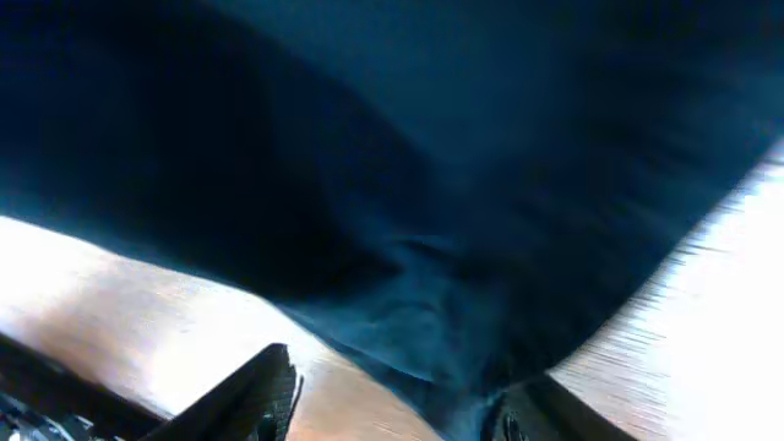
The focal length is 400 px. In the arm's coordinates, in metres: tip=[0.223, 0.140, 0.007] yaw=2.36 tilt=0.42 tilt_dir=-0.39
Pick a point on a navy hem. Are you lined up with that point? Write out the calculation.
Navy hem: pixel (429, 308)
Spot straight below the gripper: (413, 312)
Gap right in the image ≈ 0.004 m
Gap up in the image ≈ 0.003 m
Image right, in the arm's axes = (cos(yaw), sin(yaw)) = (cos(2.36), sin(2.36)) = (-0.710, 0.704)
Image up, in the arm's axes = (-sin(yaw), cos(yaw)) = (-0.704, -0.710)
Move = gap right · image right + gap up · image up = 0.004 · (-0.710, 0.704) + 0.003 · (-0.704, -0.710) = (-0.005, 0.001) m
New position = tip + move = (0.223, 0.140) + (-0.005, 0.001) = (0.218, 0.141) m
Distance to move = √((-0.005)² + 0.001²) = 0.005 m
Lined up (within 0.02 m)? 0.005 < 0.02, so yes
